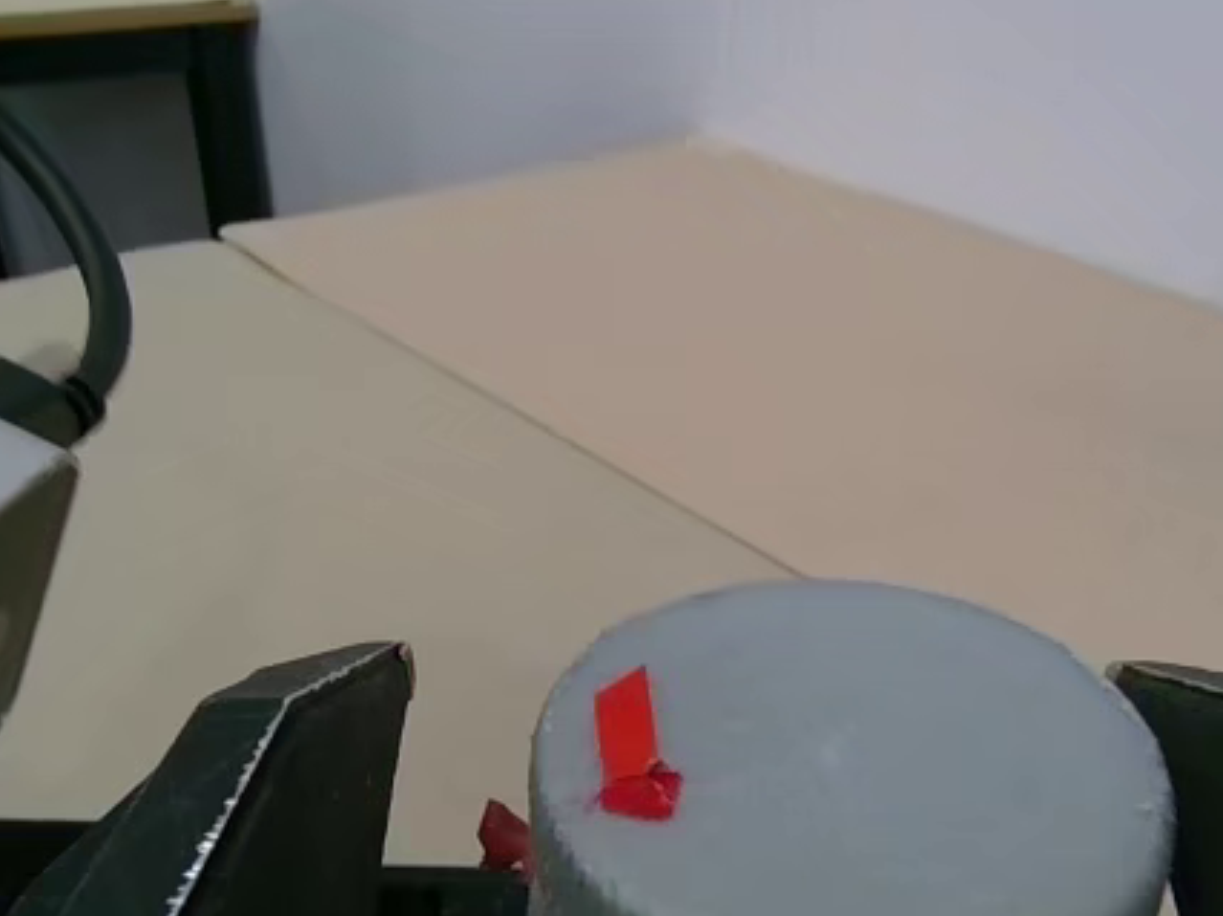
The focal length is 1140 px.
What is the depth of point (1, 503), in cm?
9.9
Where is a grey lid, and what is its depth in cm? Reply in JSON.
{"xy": [905, 862], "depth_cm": 7.1}
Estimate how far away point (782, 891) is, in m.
0.07
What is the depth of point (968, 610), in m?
0.09
